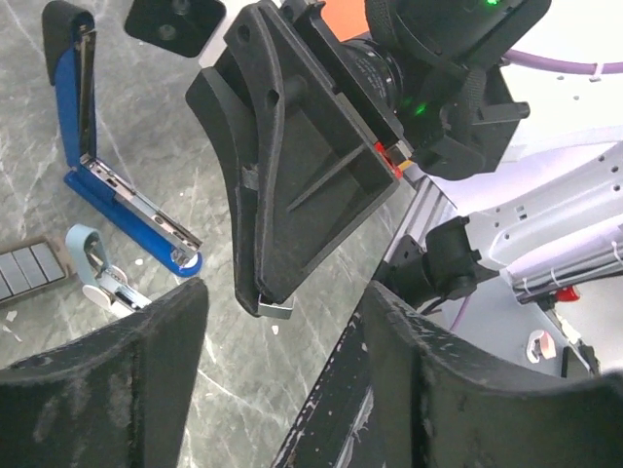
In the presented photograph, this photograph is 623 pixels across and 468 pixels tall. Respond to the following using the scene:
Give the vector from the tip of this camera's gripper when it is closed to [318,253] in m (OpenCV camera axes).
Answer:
(0.013, -0.011, 0.017)

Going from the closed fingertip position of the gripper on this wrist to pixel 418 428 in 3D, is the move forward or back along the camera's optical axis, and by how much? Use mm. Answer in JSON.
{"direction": "back", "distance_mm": 74}

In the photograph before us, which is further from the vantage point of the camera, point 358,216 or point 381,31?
point 381,31

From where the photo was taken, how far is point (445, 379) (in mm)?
65

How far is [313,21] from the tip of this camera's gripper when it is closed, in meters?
0.118

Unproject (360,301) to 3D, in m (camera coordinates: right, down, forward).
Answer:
(0.065, 0.091, 0.565)

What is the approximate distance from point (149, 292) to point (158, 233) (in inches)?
2.26

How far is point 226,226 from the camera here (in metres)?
0.484

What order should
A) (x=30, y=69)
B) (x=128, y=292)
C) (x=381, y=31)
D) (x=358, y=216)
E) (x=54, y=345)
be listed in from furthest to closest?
(x=30, y=69), (x=128, y=292), (x=54, y=345), (x=381, y=31), (x=358, y=216)

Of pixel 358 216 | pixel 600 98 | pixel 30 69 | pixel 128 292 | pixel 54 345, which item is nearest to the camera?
pixel 358 216

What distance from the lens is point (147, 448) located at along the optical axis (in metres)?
0.089

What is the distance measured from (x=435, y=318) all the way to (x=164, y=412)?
1.933ft

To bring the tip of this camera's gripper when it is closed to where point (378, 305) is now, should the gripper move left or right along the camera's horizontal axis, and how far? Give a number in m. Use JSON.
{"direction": "right", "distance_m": 0.028}

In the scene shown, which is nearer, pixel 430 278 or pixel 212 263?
pixel 212 263

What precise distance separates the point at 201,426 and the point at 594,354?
0.926 meters

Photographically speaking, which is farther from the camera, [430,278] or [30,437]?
[430,278]

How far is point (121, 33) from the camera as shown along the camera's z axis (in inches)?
20.31

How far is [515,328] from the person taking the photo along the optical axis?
0.772 m

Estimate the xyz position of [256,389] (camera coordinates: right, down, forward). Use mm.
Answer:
(-55, 156, 418)

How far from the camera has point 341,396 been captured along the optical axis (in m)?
0.475

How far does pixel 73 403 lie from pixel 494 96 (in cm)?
29.8

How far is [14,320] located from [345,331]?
1.134 ft

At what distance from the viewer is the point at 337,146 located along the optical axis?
189 mm

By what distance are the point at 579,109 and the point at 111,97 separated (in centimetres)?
45.0

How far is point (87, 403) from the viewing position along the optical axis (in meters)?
0.064

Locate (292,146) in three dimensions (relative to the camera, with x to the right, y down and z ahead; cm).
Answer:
(-0.8, -3.7, 17.8)

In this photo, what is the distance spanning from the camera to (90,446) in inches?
2.58
